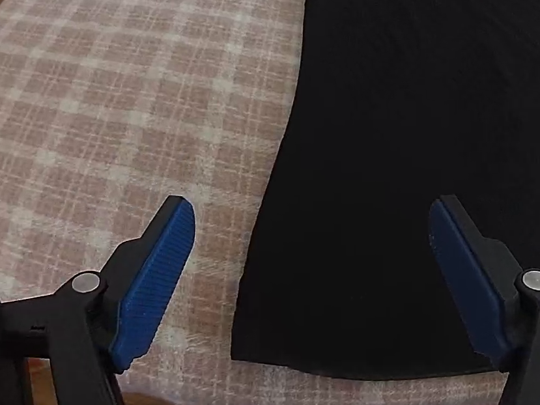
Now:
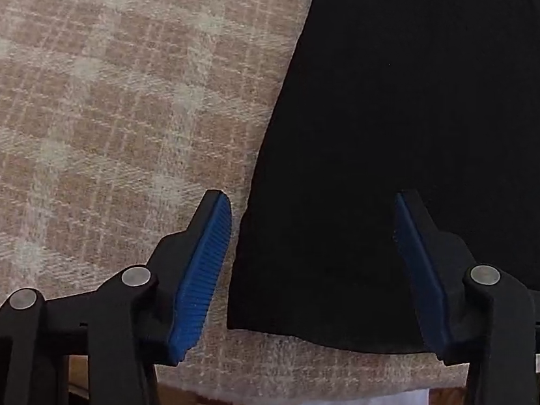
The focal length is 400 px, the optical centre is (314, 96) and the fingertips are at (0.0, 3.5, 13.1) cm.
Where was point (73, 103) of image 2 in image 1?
[111, 200]
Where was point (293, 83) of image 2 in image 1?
[278, 176]
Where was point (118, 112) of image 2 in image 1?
[146, 207]
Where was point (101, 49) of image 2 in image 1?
[129, 159]
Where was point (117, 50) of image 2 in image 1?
[141, 159]
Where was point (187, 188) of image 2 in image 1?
[200, 261]
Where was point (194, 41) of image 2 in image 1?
[200, 150]
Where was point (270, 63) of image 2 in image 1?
[260, 163]
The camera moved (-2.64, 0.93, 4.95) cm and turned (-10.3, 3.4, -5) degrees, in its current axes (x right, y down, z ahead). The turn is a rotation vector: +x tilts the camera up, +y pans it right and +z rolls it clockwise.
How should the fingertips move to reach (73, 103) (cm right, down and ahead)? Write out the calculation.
In image 1: (111, 200)
Lens distortion: too large to triangulate
Depth ≈ 13.8 cm
Right of the camera ≈ -9.6 cm
Down from the camera ≈ 0.3 cm
Offset = (right, down, depth) − fingertips = (-9.6, 0.3, 13.8) − (0.0, 3.5, 13.1) = (-9.6, -3.2, 0.7) cm
Between the fingers? no
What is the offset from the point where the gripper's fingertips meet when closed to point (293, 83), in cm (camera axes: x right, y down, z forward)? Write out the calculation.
In image 1: (278, 176)
Lens distortion: small
Without the rotation = (278, 176) rotated by (10.3, -3.4, 5) degrees = (251, 99)
Disparity in x = 251 − 293 = -42 px
Pixels from centre = 251 − 314 = -63 px
Depth = (focal length × move right − pixels from centre × move ahead) / disparity = (400 × (-2.64) − (-63) × 4.95) / (-42) = (-1056 − (-311.85)) / (-42) = -744.15 / (-42) = 17.7 cm
Right of the camera = (x − centre x) × depth / focal length = (293 − 314) × 17.7 / 400 = -0.9 cm
Down from the camera = (y − centre y) × depth / focal length = (83 − 96) × 17.7 / 400 = -0.6 cm
Offset = (right, down, depth) − fingertips = (-0.9, -0.6, 17.7) − (0.0, 3.5, 13.1) = (-0.9, -4.1, 4.6) cm
Between the fingers? no
